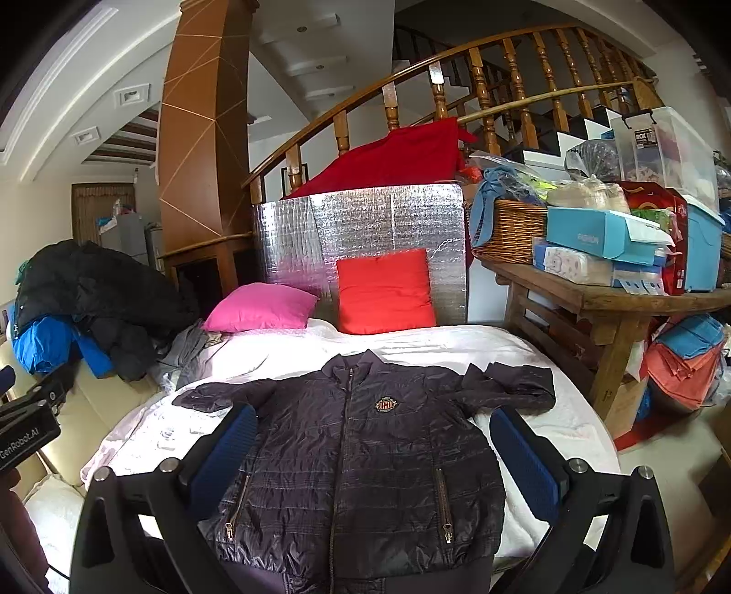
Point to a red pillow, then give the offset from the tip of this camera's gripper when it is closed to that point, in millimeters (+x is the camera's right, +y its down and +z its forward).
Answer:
(386, 292), offset (70, -162, 1086)

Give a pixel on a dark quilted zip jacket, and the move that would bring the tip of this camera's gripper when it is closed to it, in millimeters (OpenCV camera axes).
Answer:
[365, 457], offset (-10, 214, 348)

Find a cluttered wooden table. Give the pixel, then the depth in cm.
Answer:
(607, 301), 49.9 cm

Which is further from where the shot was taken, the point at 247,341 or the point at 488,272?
the point at 488,272

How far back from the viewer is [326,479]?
0.429 metres

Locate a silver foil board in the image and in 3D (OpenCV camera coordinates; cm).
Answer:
[365, 224], at (-2.2, -46.0, 127.8)

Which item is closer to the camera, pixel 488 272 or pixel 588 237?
pixel 588 237

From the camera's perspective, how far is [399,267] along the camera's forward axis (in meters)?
1.264

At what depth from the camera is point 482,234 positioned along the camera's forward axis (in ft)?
2.886

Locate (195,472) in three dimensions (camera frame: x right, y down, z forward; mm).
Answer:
(-55, 48, 66)

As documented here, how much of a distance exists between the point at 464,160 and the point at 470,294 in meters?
0.681

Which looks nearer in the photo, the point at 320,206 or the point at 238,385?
the point at 238,385

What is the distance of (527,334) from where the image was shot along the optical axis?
4.052 ft

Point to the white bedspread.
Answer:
(457, 347)

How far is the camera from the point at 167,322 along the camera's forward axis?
816mm

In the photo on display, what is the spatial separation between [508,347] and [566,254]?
0.367 metres

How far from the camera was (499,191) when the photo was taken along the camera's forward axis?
0.803 m

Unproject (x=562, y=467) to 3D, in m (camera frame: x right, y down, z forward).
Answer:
(0.061, 0.046, 0.065)

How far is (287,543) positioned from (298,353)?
0.670 meters

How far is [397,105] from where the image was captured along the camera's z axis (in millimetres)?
1122

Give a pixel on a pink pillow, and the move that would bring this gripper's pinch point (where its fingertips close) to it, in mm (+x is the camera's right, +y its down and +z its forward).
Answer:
[260, 307], offset (-391, -86, 813)

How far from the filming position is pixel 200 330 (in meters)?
0.927

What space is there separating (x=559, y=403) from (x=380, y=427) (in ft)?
1.455
